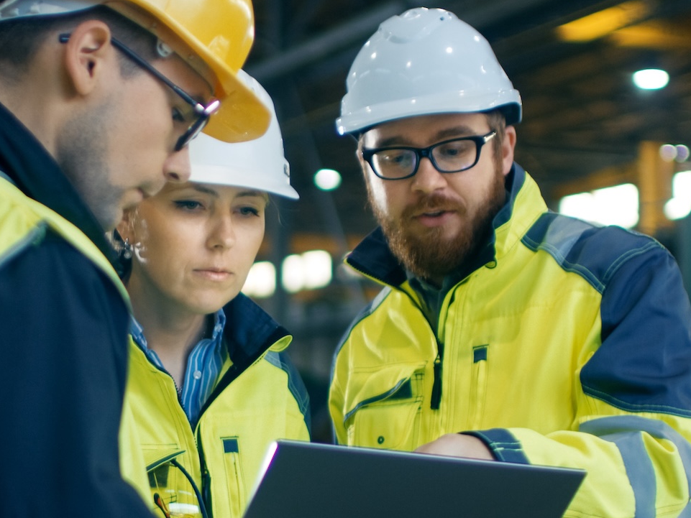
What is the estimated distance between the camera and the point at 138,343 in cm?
203

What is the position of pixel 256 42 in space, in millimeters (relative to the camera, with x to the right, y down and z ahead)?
(-1037, -2520, 11105)

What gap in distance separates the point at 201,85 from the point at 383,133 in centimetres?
107

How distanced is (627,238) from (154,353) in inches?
42.5

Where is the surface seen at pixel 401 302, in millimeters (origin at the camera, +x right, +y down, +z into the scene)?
(148, 116, 2550)

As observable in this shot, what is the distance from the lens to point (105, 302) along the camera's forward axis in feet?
3.30

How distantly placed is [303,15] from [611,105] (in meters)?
10.1

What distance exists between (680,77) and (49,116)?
52.4 ft

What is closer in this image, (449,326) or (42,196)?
(42,196)

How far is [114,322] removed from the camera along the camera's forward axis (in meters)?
1.02

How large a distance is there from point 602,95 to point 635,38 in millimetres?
6668

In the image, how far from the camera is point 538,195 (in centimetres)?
237

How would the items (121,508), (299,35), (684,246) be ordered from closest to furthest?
(121,508) < (684,246) < (299,35)

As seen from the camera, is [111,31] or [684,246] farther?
[684,246]

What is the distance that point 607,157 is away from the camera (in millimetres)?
21949

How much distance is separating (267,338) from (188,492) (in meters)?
0.42

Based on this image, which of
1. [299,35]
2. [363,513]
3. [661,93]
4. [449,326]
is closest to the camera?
[363,513]

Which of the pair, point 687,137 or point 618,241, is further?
point 687,137

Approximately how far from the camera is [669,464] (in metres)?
1.81

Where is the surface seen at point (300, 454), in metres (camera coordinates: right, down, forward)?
(-0.06, 0.28, 1.35)

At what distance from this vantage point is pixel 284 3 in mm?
10132

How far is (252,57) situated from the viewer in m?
12.0

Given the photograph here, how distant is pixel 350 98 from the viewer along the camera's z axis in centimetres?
254
